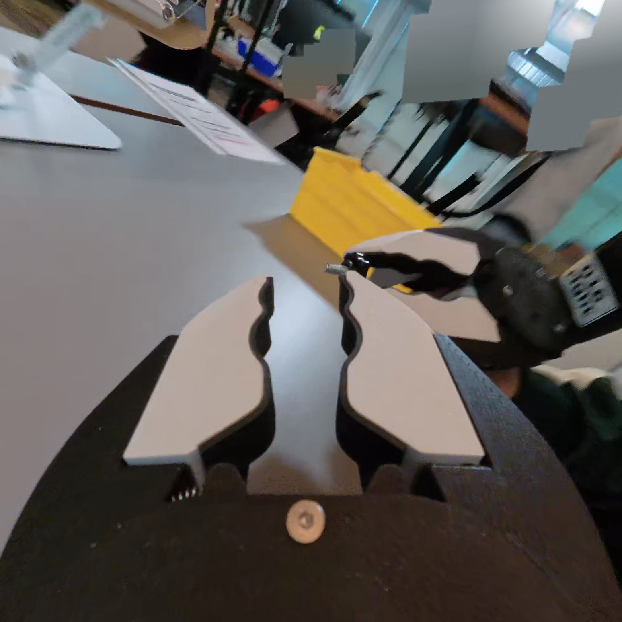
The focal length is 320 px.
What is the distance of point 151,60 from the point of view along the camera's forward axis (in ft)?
6.845

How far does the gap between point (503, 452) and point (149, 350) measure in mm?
191

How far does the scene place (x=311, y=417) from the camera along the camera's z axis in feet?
0.759

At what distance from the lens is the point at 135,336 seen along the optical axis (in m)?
0.200

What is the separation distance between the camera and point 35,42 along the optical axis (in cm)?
42.9

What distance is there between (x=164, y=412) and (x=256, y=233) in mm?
339

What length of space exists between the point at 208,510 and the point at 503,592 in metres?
0.043

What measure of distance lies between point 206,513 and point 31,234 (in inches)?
9.53

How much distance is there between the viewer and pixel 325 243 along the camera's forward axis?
1.588ft

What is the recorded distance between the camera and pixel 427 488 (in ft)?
0.208

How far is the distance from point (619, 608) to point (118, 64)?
79.9cm

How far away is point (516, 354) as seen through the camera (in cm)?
19.1

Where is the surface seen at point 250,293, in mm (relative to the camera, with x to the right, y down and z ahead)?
(-21, -6, 112)

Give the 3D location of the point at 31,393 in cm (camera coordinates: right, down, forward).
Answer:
(-12.8, 3.7, 14.9)

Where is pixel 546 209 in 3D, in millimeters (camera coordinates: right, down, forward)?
(1270, -553, 1733)

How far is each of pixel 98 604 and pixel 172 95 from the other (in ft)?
2.488

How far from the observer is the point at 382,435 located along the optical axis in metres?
0.067

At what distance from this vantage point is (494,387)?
0.078m
